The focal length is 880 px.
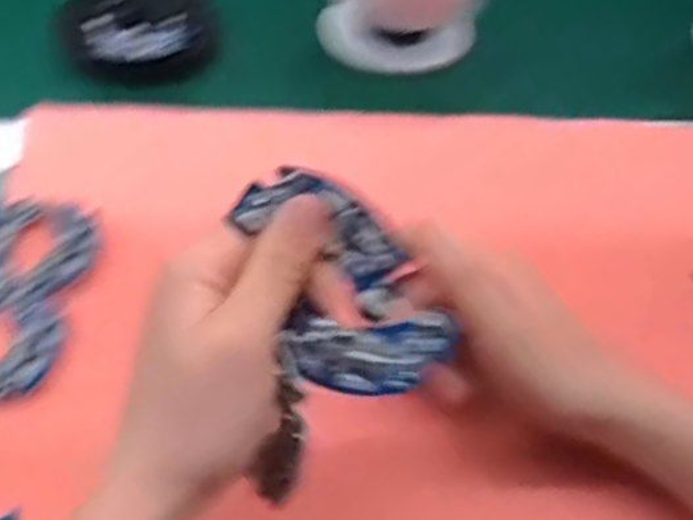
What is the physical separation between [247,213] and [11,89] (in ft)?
1.423

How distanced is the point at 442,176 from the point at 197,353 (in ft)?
1.141

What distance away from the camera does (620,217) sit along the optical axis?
1.980ft

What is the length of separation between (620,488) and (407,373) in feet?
0.497

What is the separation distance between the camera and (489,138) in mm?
575

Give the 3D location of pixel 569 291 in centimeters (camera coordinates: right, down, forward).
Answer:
(15.3, 2.4, 62.9)

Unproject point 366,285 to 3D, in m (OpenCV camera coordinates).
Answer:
(0.006, 0.009, 0.303)

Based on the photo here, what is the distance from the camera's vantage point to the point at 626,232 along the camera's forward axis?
60.6 cm

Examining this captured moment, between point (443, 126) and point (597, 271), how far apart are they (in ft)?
0.492

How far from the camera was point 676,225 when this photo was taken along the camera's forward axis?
1.957ft

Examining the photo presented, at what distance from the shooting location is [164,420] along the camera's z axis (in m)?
0.265

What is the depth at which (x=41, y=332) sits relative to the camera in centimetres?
40.0

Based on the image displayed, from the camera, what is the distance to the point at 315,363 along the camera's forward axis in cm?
29.4

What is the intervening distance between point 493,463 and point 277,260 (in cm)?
15.9

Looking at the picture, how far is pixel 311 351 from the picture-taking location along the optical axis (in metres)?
0.295

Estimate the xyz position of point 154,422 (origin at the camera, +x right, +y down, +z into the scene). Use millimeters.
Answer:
(-60, 51, 265)

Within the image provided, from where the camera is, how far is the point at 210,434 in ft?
0.877
